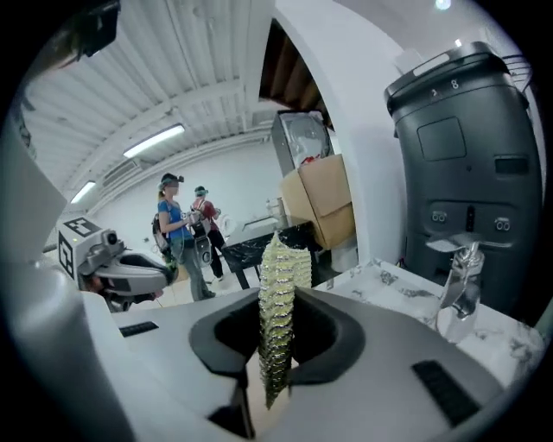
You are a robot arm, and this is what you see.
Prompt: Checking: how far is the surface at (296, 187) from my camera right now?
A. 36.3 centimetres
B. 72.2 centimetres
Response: B.

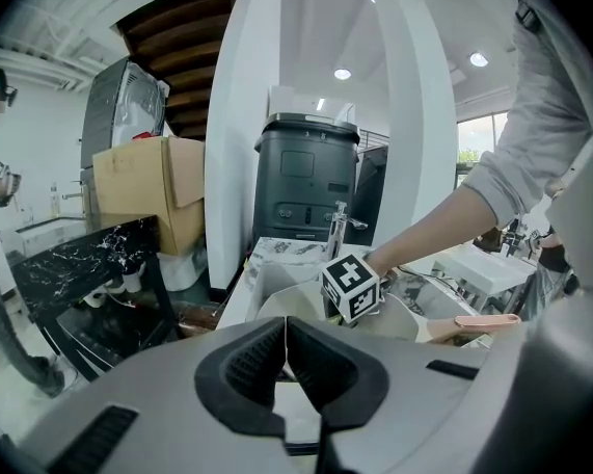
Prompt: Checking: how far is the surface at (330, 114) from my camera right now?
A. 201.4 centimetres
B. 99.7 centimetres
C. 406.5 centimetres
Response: C.

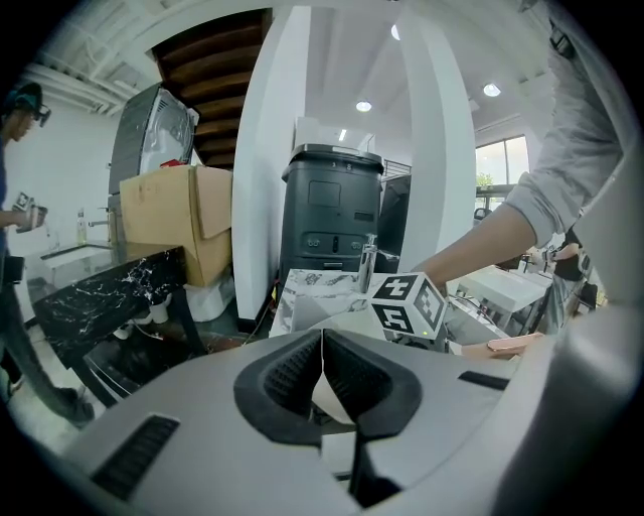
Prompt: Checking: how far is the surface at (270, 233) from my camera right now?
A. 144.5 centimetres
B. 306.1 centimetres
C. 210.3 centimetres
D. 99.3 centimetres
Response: D.

